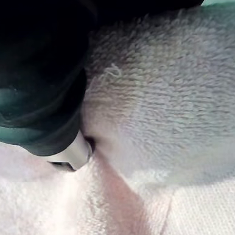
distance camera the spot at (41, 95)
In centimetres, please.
Around 6.2 cm.

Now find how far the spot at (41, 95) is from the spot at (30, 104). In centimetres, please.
Around 0.5 cm.

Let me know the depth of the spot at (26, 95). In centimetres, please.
Around 6.0 cm.

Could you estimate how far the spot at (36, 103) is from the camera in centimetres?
Around 6.3 cm.

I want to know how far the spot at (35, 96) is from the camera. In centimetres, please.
Around 6.1 cm.

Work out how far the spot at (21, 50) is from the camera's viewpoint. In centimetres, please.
Around 4.9 cm.

